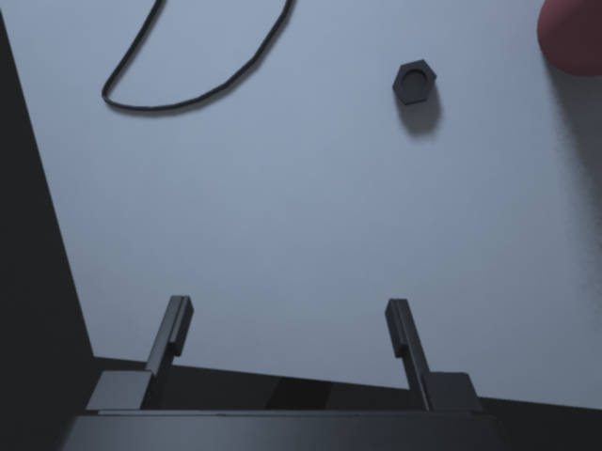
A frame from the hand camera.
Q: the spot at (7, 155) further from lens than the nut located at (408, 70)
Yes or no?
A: Yes
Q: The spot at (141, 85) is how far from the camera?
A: About 11.9 in
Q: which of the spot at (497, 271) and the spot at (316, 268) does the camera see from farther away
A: The spot at (316, 268)
